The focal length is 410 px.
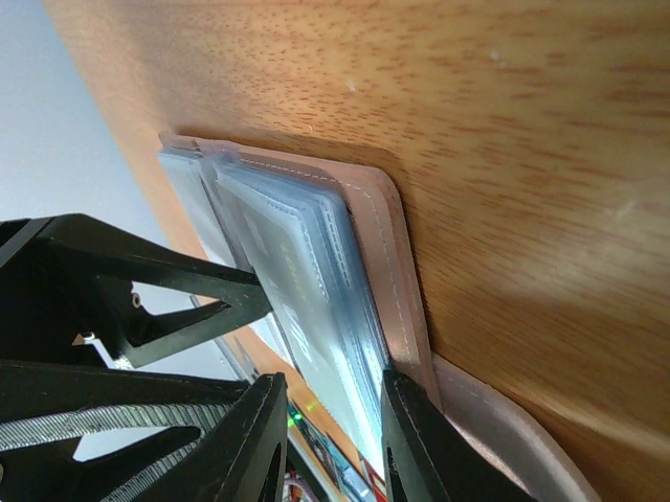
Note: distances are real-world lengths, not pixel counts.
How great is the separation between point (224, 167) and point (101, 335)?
95 mm

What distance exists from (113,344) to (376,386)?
119mm

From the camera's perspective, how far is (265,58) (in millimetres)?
81

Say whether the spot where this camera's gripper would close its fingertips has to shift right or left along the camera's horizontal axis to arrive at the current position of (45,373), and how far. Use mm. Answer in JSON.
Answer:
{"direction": "left", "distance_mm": 69}

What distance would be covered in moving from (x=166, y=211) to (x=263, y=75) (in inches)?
12.53

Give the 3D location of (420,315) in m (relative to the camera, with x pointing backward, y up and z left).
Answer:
(-0.078, -0.013, -0.017)

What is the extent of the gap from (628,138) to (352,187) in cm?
4.2

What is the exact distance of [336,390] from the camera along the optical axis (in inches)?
4.80

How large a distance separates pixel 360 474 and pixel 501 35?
23.1 cm

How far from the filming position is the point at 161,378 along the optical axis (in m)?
0.104

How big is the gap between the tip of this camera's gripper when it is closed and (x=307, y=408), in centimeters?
17.9

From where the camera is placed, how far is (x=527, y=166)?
0.147 feet

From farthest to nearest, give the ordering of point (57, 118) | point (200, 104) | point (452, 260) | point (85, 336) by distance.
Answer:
point (57, 118) → point (85, 336) → point (200, 104) → point (452, 260)

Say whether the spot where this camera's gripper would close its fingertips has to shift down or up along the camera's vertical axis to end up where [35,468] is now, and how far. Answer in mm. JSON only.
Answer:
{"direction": "down", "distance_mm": 25}

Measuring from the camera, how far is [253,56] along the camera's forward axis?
0.280 feet

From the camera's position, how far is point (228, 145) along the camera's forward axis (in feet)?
0.397

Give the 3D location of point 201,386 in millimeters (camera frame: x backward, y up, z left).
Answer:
(-105, -36, 33)

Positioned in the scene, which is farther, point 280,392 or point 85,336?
point 85,336

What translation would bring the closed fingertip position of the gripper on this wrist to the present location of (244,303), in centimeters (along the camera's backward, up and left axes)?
(-5.5, 1.3, 3.3)

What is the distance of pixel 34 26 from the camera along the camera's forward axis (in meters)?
0.450

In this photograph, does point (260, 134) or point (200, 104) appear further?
point (200, 104)

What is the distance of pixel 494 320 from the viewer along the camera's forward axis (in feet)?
0.205

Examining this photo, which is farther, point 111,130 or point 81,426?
point 111,130

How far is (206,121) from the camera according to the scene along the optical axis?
137 mm

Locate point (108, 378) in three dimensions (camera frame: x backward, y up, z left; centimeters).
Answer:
(-10.0, -3.2, 5.5)

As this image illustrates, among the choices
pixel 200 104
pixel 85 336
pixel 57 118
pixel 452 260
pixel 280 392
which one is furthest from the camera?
pixel 57 118

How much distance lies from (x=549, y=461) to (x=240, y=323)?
11.7 centimetres
